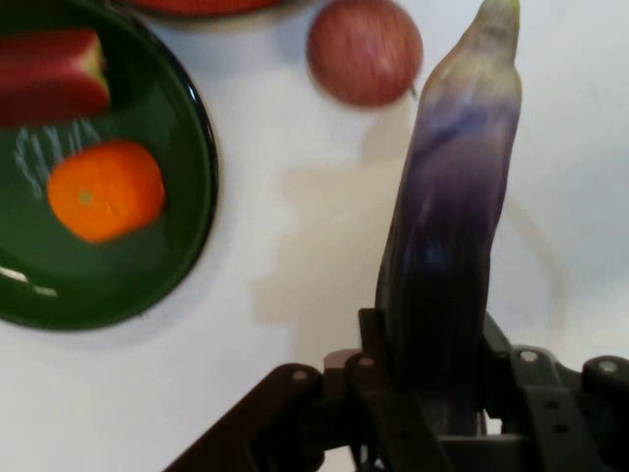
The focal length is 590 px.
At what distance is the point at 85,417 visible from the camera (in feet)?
1.460

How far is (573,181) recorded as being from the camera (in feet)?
1.196

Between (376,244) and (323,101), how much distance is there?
97 mm

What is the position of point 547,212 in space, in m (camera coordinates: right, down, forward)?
(0.144, -0.014, 0.371)

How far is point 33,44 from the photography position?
0.315 metres

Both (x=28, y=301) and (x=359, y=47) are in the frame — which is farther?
(x=28, y=301)

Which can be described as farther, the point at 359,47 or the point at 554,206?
the point at 554,206

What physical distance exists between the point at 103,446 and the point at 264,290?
0.179 m

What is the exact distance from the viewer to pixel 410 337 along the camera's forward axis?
0.151 meters

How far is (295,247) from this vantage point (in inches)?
15.51

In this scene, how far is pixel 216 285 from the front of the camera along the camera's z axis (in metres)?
0.407

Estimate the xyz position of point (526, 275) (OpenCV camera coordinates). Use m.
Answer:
(0.135, 0.026, 0.382)

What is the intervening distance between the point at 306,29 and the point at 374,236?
0.135 metres

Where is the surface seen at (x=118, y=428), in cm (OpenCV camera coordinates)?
(-14.6, 14.3, 44.4)

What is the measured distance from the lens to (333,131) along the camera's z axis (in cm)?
37.2

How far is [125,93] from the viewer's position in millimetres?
373

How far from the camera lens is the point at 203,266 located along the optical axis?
405 mm

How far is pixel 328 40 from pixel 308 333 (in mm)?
196

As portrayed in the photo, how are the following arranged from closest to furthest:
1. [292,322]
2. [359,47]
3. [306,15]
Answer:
[359,47]
[306,15]
[292,322]

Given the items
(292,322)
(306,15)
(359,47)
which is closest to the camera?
(359,47)

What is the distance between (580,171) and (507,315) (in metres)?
0.101

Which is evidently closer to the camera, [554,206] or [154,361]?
[554,206]

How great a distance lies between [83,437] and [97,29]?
0.962 feet
